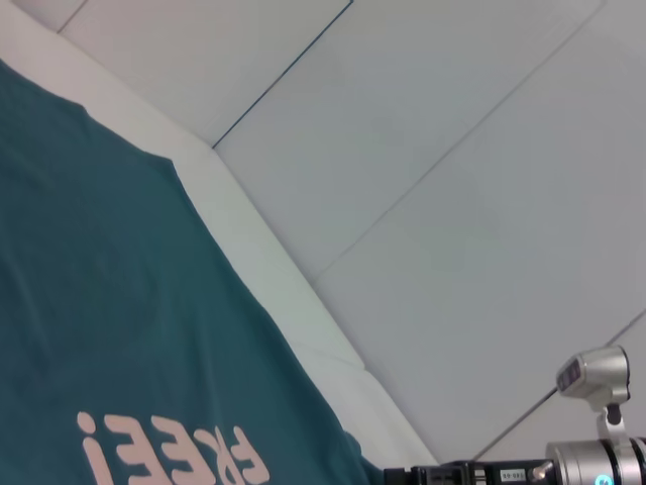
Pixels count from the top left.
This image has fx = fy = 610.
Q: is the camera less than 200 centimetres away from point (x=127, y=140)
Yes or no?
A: yes
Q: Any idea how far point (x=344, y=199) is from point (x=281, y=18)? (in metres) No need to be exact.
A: 0.35 metres
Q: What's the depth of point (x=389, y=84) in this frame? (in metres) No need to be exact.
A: 1.07 metres
